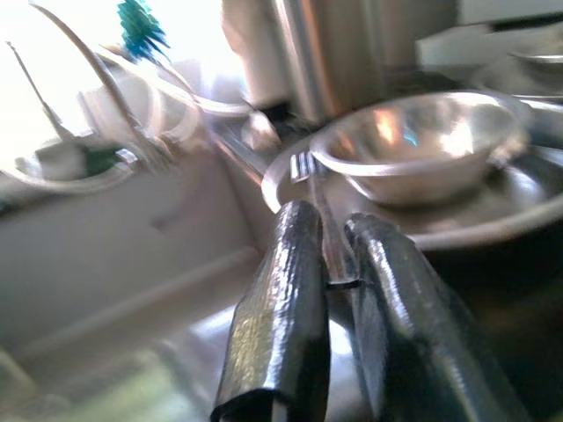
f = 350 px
Do you know how wide the steel bowl is? No need to be exact.
Answer:
10 centimeters
What's the z-distance of the steel bowl from the camera? No need to be exact.
Answer:
24 centimeters
